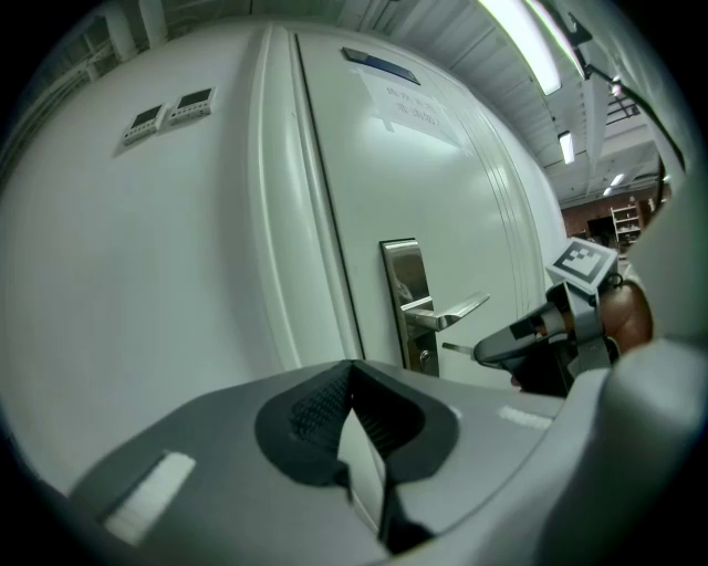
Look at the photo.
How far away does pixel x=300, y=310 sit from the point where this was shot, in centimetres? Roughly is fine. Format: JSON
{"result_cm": 18}

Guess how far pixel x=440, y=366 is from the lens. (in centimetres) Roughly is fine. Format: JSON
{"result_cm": 27}

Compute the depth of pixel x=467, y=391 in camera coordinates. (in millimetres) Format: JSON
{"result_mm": 59}

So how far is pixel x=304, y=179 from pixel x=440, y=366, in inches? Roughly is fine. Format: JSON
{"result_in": 15}

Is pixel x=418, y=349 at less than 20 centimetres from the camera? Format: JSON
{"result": false}

